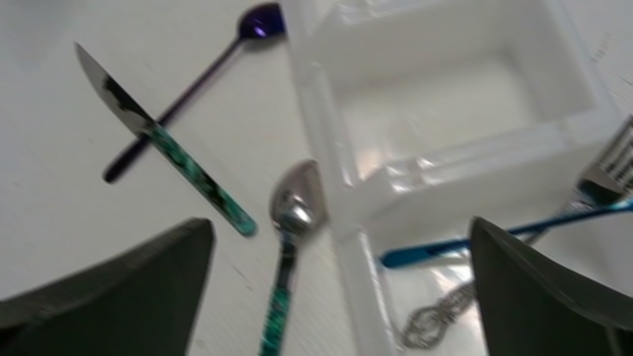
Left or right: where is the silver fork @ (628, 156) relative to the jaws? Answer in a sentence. The silver fork @ (628, 156) is positioned to the gripper's right.
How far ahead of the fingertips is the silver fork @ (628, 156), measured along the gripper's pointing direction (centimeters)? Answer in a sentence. The approach-axis offset between the TCP and the silver fork @ (628, 156) is 9.5 cm.
